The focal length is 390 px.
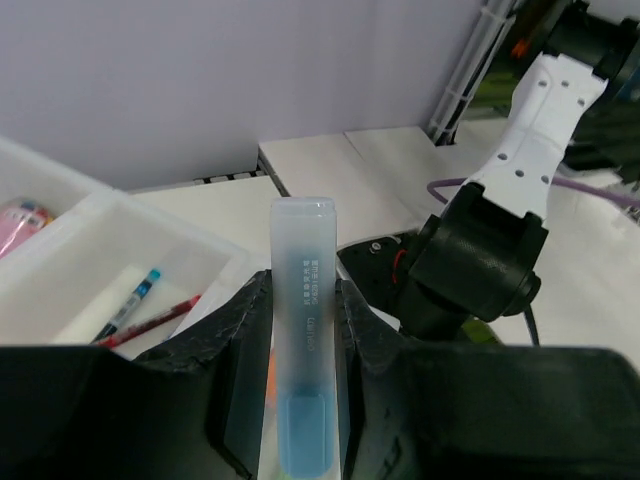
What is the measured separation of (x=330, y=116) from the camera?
534 mm

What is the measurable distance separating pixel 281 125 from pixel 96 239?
285 mm

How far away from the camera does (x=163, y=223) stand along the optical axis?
0.297m

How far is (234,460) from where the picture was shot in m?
0.078

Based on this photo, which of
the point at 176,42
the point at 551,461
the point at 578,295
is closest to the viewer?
the point at 551,461

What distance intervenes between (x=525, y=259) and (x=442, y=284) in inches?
2.20

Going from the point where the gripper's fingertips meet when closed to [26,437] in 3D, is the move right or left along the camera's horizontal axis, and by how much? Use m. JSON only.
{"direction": "left", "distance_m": 0.016}

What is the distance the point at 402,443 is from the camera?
0.043 meters

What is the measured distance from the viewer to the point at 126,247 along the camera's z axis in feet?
1.075

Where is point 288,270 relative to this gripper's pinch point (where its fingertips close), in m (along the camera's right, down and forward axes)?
(-0.005, -0.008, -0.017)

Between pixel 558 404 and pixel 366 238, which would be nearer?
pixel 558 404

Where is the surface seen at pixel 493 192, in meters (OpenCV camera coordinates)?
(0.127, -0.037, 0.285)

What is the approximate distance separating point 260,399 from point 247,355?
2.8 cm

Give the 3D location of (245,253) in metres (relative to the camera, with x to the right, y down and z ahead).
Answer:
(-0.055, 0.007, 0.291)

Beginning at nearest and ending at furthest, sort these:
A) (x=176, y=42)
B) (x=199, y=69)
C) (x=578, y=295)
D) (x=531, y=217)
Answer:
1. (x=531, y=217)
2. (x=176, y=42)
3. (x=199, y=69)
4. (x=578, y=295)

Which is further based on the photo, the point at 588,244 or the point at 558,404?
the point at 588,244

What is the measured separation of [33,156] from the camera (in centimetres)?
30.9

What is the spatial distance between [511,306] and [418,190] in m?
0.286

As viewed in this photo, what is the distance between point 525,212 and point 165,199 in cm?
34.3

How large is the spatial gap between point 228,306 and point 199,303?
155mm

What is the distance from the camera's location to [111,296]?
0.324 m

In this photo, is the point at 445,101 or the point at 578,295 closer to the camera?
the point at 578,295

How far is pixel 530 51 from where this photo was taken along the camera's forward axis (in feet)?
1.255

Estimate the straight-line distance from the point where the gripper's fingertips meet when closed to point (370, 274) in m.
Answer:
0.258

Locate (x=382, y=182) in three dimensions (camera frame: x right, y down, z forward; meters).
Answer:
(0.082, -0.080, 0.514)

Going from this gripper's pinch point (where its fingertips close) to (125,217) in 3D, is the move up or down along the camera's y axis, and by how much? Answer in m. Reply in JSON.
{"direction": "up", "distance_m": 0.037}

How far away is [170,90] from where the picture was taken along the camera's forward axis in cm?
40.3
